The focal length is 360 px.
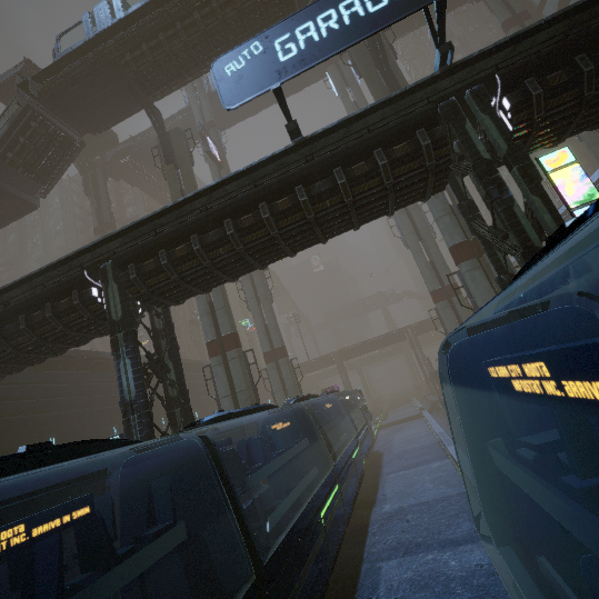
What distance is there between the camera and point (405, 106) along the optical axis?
36.4ft

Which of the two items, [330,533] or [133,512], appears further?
[330,533]

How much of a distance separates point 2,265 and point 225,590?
8810cm

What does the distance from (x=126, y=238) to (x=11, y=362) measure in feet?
28.1

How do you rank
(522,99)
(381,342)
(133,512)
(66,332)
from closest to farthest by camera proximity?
1. (133,512)
2. (522,99)
3. (66,332)
4. (381,342)

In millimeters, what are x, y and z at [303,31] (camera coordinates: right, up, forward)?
(101, 7540, 9942)

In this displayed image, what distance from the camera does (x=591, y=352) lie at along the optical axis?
3.87ft

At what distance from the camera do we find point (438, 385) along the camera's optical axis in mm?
51705

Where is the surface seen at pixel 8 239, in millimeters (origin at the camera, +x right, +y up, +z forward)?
(-60135, 12379, 70203)

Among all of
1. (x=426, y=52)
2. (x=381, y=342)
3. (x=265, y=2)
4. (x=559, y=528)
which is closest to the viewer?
(x=559, y=528)

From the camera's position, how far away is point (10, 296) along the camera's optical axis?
13.7 metres

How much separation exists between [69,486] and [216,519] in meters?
19.2

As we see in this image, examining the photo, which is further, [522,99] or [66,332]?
[66,332]

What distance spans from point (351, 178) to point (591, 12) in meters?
7.65

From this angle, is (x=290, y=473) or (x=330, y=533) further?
(x=290, y=473)

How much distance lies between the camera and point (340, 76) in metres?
36.5

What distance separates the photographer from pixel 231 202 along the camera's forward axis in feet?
39.2

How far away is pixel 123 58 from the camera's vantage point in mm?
22833

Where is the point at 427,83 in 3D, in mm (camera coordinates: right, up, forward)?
(3701, 6299, 10515)

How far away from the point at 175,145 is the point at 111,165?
24397mm

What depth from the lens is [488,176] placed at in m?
10.6

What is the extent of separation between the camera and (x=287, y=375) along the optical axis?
31543 mm

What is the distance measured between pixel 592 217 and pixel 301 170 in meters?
10.1
